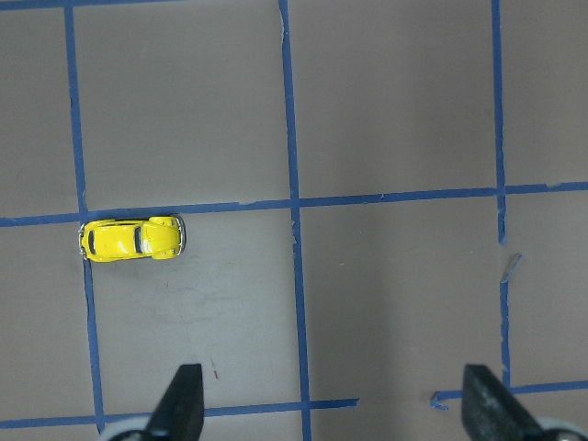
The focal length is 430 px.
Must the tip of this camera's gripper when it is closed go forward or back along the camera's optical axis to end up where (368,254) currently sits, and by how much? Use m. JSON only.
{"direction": "forward", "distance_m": 0.339}

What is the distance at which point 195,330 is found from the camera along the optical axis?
19.63 inches

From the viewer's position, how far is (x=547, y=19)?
491 mm

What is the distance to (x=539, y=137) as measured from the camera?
497 mm

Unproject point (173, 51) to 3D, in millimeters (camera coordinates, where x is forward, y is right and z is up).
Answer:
(482, -139, 193)

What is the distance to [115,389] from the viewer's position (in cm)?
49.9

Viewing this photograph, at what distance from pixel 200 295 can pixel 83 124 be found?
236 millimetres

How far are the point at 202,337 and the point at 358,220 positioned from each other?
0.229 meters

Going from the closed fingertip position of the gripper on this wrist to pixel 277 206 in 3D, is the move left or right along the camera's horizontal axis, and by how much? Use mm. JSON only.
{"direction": "left", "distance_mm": 35}

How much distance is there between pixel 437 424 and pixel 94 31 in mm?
608

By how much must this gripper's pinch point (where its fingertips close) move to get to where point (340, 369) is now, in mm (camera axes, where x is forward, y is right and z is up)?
(345, 40, -118)

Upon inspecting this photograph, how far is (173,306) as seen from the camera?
497 millimetres

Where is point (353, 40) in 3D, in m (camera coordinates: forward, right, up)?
(0.487, 0.065, 0.207)

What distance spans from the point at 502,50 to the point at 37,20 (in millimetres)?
530

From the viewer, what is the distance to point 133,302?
1.627ft

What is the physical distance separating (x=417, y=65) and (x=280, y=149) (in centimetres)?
18.4

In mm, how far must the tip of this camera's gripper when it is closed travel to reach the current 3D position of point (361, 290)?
348

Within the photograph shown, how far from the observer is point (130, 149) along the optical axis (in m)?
0.487

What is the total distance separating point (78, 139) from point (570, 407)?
0.663m

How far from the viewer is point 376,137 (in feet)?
1.618

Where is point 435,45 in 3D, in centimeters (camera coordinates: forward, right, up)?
(48.9, 16.0, 20.3)

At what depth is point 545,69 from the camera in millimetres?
494
